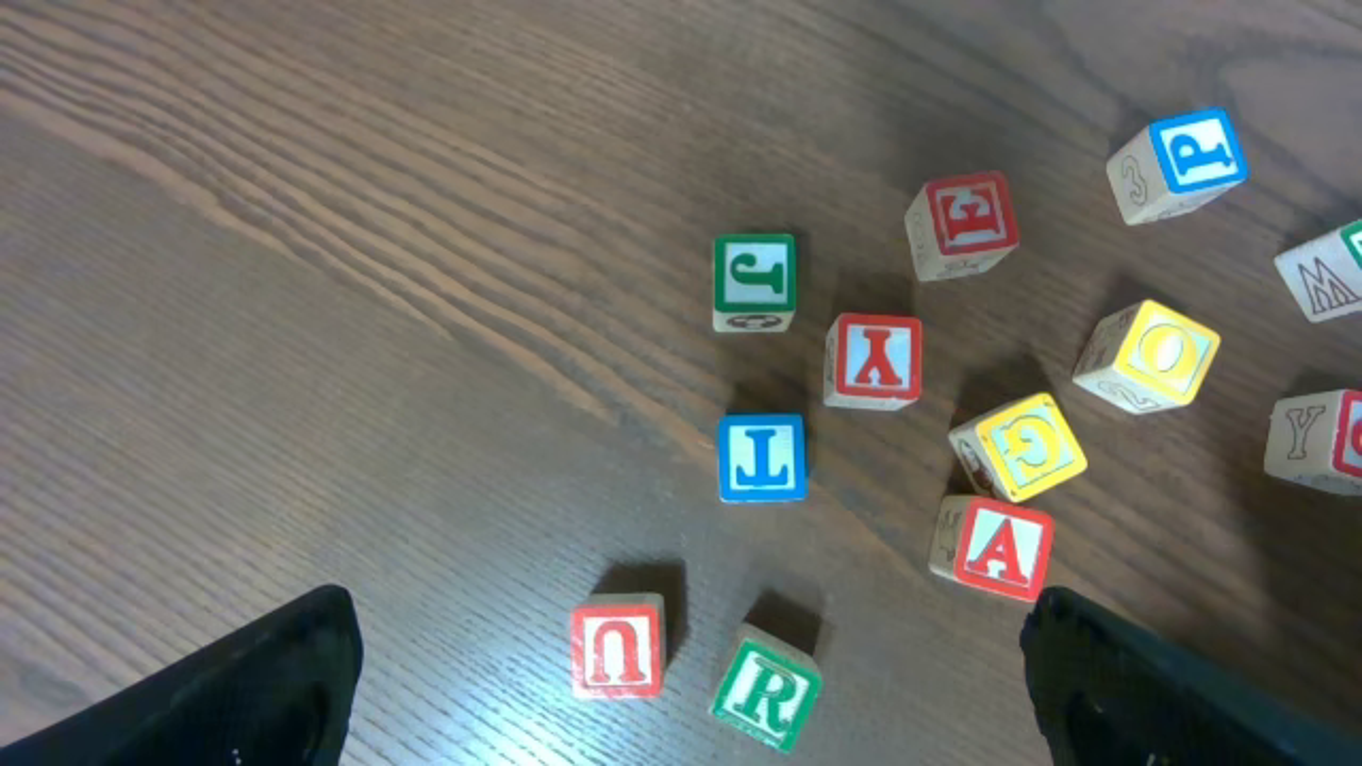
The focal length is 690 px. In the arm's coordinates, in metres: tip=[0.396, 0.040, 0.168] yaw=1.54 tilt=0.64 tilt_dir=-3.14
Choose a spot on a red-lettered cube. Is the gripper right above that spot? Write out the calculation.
Red-lettered cube: at (618, 620)
Going straight down, the gripper lands at: (691, 553)
Offset right in the picture: about -0.024 m
Offset up in the picture: about -0.021 m
Picture right, in the arm's axes = (cos(yaw), sin(yaw)) = (cos(1.54), sin(1.54)) = (0.031, 1.000)
Picture up, in the arm's axes = (-sin(yaw), cos(yaw)) = (-1.000, 0.031)
Move = offset right * picture right + offset up * picture up = -0.024 * (0.031, 1.000) + (-0.021) * (-1.000, 0.031) = (0.020, -0.025) m
Target = tip + move = (0.396, 0.040) + (0.020, -0.025) = (0.416, 0.015) m
Length of the move = sqrt(0.020^2 + (-0.025)^2) = 0.032 m
Lined up (within 0.02 m)? 0.032 >= 0.02, so no
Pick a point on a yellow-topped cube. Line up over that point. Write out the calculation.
Yellow-topped cube: at (1018, 450)
Going straight down, the gripper lands at: (691, 553)
Offset right in the picture: about 0.113 m
Offset up in the picture: about 0.038 m
Picture right, in the arm's axes = (cos(yaw), sin(yaw)) = (cos(1.54), sin(1.54)) = (0.031, 1.000)
Picture up, in the arm's axes = (-sin(yaw), cos(yaw)) = (-1.000, 0.031)
Move = offset right * picture right + offset up * picture up = 0.113 * (0.031, 1.000) + 0.038 * (-1.000, 0.031) = (-0.034, 0.114) m
Target = tip + move = (0.396, 0.040) + (-0.034, 0.114) = (0.362, 0.154) m
Length of the move = sqrt((-0.034)^2 + 0.114^2) = 0.119 m
Already lined up (within 0.02 m)? 0.119 >= 0.02, so no
